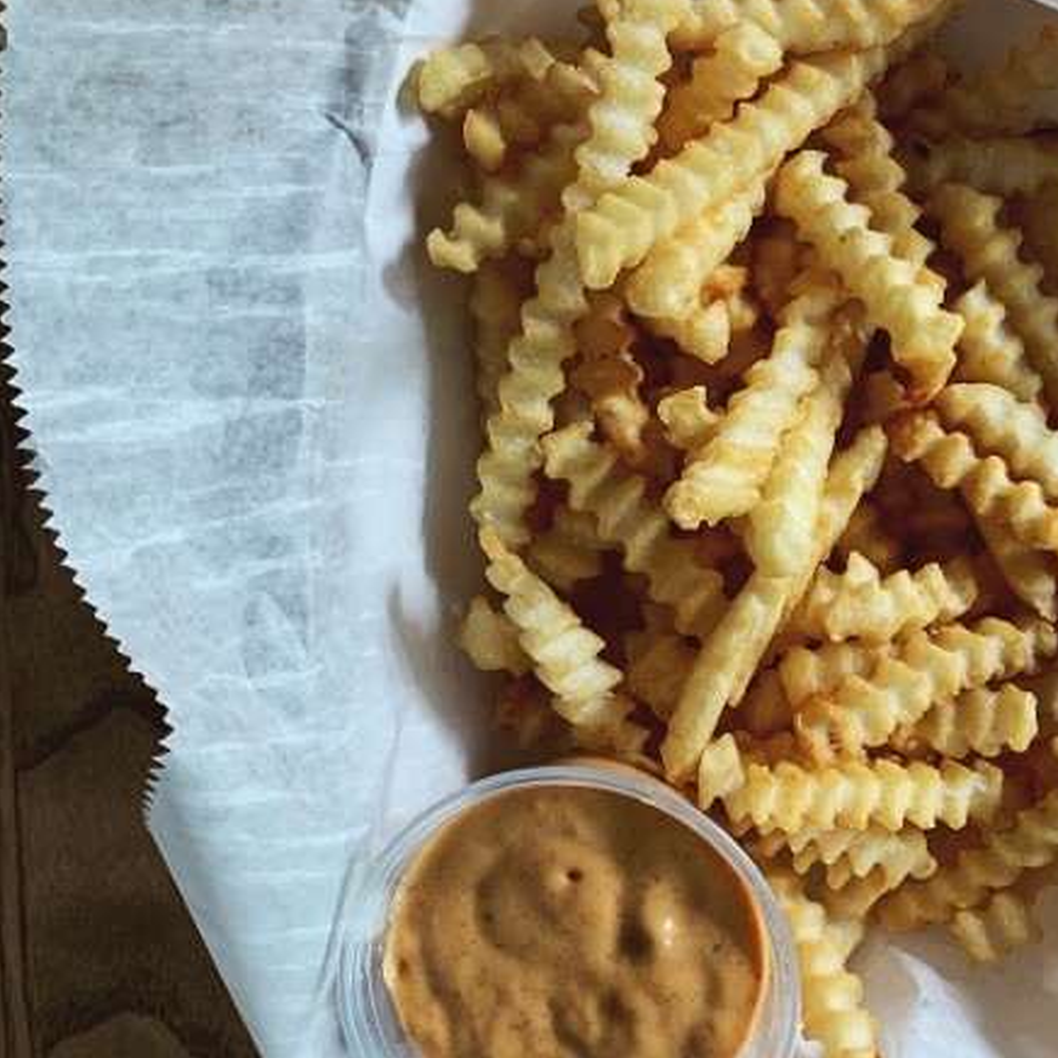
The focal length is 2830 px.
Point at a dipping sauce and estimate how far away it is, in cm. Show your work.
Pixel: (573, 959)
Edge pixels: (394, 916), (758, 1008)
Apparent size = √((758 - 394)² + (1008 - 916)²) = 375 px
Real size ≈ 5.3 cm
Depth = focal length · real size / apparent size = 2830 · 5.3 / 375 = 40.0 cm
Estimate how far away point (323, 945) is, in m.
0.400
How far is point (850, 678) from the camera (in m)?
0.398
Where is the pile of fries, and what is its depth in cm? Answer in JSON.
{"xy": [823, 435], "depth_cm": 39.7}
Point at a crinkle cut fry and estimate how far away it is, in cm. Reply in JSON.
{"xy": [600, 163], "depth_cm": 38.6}
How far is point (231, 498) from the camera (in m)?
0.390
